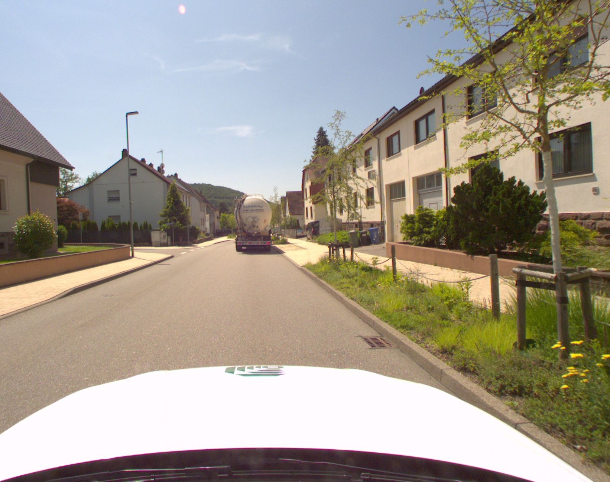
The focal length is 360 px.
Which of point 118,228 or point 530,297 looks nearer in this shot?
point 530,297

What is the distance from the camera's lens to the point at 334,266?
38.4 feet

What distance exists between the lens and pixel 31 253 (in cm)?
1210

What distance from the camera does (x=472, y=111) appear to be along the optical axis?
419cm

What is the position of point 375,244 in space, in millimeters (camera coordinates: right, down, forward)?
(4334, 195, 24391)

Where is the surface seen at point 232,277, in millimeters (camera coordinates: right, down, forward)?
(-2516, 1200, 11978)

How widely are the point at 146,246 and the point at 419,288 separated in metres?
30.6

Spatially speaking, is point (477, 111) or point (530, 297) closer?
point (477, 111)

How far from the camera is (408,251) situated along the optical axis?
14327 mm

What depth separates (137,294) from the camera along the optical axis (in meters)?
8.41

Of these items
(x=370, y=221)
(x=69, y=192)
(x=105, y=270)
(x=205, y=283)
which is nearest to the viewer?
(x=205, y=283)

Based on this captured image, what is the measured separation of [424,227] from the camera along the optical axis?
48.6 ft

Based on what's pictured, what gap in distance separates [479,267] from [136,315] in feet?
27.9

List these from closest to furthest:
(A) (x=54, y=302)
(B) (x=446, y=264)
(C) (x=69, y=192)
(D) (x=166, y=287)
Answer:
(A) (x=54, y=302) → (D) (x=166, y=287) → (B) (x=446, y=264) → (C) (x=69, y=192)

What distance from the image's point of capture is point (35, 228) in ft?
39.5

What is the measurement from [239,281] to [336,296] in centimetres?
372

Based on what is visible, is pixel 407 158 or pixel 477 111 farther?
pixel 407 158

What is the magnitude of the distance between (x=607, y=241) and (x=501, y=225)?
209cm

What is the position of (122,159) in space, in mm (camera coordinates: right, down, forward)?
(-21568, -9408, 39231)

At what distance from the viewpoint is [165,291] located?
9.05m

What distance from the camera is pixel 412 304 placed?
20.6 ft

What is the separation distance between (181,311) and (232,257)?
1385 centimetres

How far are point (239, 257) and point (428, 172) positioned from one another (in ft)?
34.9
